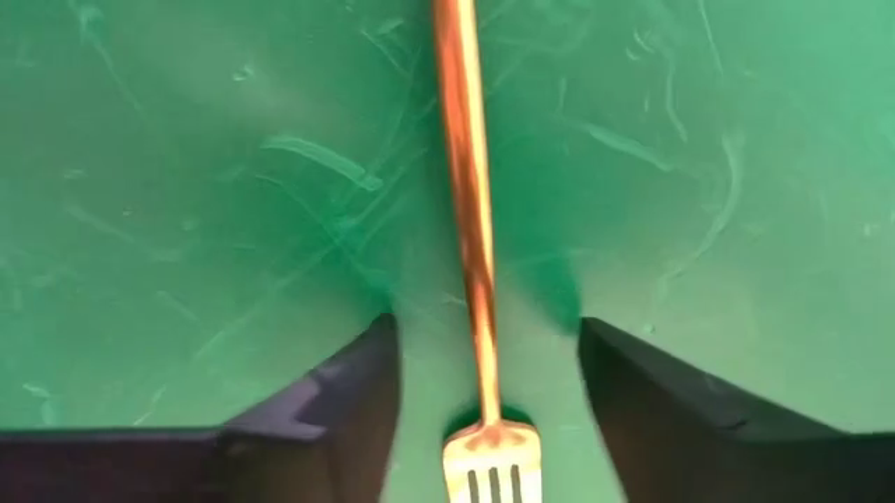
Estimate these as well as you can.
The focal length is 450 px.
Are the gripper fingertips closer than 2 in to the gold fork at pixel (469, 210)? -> yes
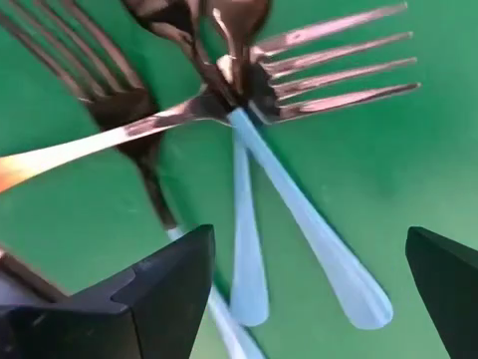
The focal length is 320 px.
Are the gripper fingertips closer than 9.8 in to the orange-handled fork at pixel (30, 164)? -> yes
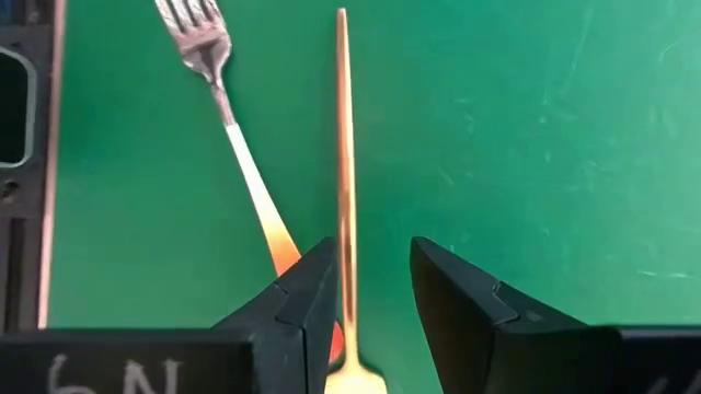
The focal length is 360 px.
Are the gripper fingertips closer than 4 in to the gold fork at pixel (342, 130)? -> yes
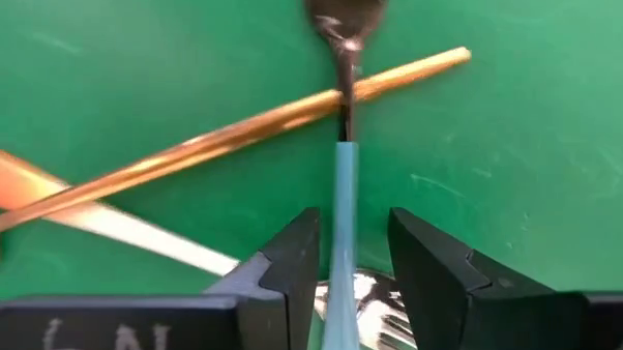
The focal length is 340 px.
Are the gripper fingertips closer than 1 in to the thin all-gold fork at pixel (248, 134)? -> no
